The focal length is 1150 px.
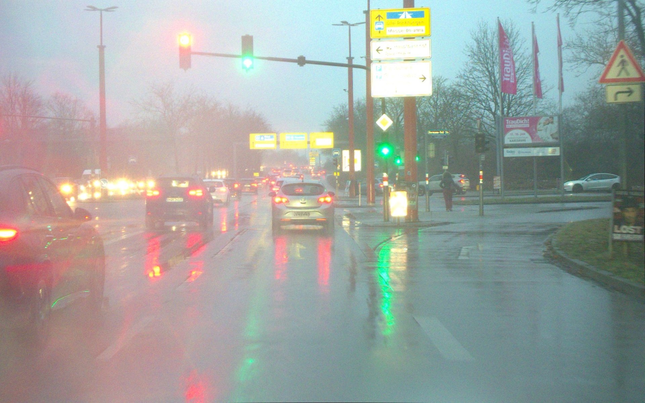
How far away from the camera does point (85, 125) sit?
233 ft

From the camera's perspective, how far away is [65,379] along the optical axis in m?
8.63

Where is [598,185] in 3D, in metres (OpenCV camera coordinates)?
(4.78, -0.20, 19.81)

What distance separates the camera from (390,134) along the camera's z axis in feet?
131

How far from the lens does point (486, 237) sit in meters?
37.8

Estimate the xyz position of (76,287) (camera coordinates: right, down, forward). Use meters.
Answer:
(-1.86, 0.68, 8.78)

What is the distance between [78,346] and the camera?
10.1 metres

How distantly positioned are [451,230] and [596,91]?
1678 cm

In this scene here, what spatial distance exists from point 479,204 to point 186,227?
33.2 feet

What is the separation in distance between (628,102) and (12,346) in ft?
44.5

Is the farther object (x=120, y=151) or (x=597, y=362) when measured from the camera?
(x=120, y=151)

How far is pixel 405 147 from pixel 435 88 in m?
2.18

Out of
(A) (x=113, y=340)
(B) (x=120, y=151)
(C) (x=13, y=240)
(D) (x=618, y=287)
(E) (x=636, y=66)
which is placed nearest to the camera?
(C) (x=13, y=240)

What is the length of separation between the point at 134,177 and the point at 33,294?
209ft

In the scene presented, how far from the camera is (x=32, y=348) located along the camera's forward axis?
8.87 m

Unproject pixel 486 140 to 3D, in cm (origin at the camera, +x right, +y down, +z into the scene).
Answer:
(546, -185, 3778)

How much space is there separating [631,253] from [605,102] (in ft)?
8.53

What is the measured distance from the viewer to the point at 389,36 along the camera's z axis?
125 ft

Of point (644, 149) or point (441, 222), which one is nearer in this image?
point (644, 149)

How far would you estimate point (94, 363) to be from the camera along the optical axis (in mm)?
9247

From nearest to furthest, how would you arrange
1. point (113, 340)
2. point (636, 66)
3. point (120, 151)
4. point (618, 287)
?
point (113, 340), point (618, 287), point (636, 66), point (120, 151)

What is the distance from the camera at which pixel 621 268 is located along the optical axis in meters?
17.8

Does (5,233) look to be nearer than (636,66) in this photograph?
Yes
